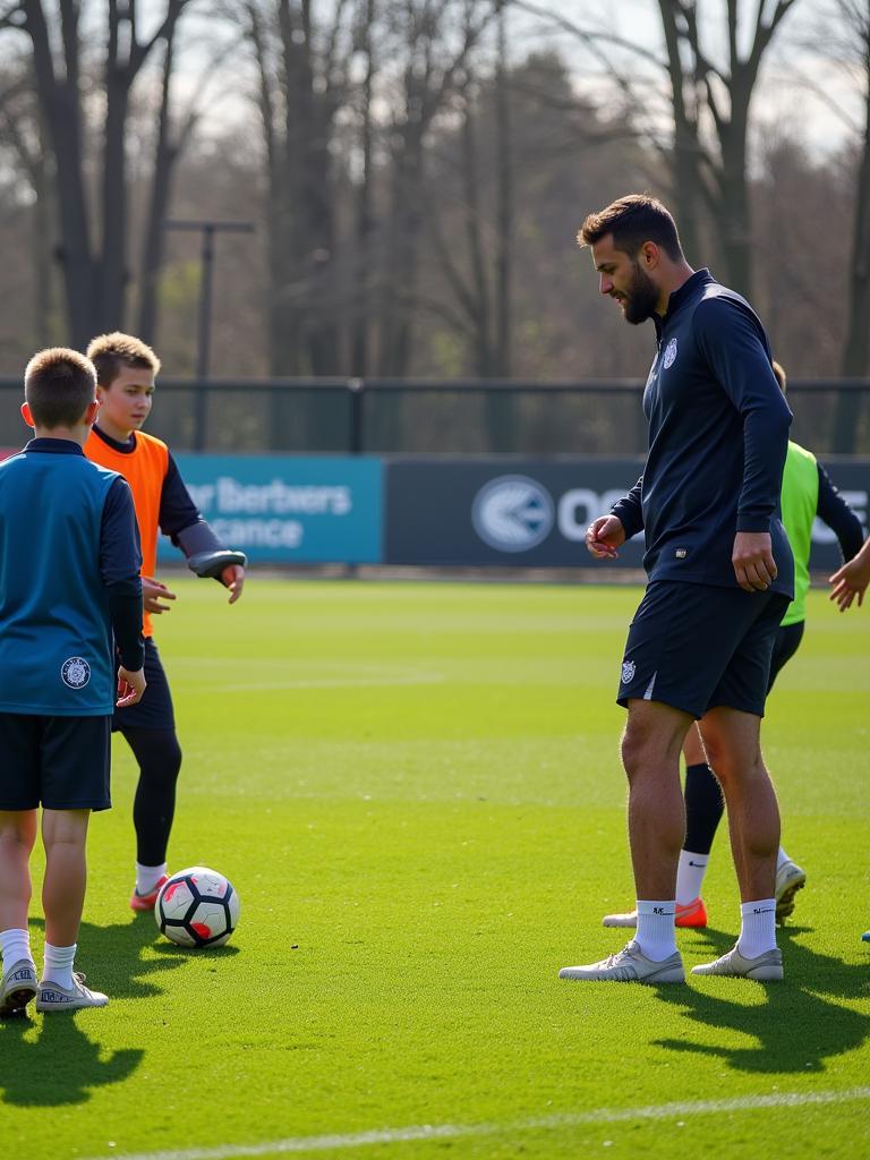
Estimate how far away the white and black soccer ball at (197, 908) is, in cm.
1191.4
